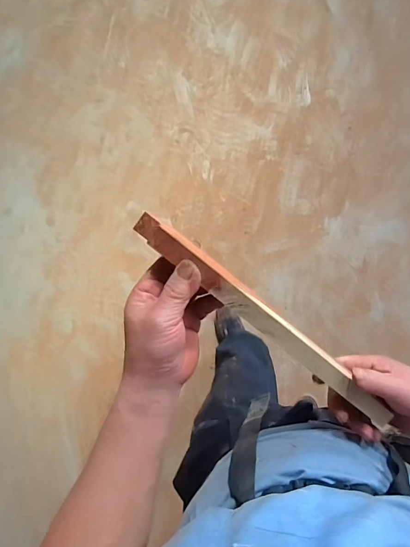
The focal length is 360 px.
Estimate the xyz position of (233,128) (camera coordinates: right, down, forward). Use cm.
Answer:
(12.5, -52.5, 139.9)

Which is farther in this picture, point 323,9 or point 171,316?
point 323,9

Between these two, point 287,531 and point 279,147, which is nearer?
point 287,531

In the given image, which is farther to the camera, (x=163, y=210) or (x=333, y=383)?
(x=163, y=210)

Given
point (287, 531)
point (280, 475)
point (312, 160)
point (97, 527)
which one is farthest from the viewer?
point (312, 160)

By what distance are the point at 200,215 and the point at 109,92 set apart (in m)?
0.56

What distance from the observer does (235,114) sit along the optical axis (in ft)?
4.59

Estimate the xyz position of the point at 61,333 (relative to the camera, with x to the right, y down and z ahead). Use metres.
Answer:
(-0.523, 0.241, 1.433)

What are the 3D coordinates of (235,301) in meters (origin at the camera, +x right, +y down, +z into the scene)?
(0.031, 0.029, 0.332)

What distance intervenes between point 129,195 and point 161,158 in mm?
180

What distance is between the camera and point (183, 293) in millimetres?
317

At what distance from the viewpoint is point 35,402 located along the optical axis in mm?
1403

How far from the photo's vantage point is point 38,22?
1564 mm

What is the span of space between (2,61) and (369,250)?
1.55 meters

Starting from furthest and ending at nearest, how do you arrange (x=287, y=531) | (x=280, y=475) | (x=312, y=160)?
1. (x=312, y=160)
2. (x=280, y=475)
3. (x=287, y=531)

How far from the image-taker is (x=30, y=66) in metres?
1.56

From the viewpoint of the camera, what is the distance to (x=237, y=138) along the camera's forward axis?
1.39 meters

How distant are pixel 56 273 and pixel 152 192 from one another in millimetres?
471

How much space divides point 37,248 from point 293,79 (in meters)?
1.13

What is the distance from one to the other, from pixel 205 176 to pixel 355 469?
121.4 cm

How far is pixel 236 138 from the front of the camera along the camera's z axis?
139.2 cm

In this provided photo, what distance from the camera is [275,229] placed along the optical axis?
1.32m

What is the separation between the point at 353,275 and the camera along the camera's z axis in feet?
4.07
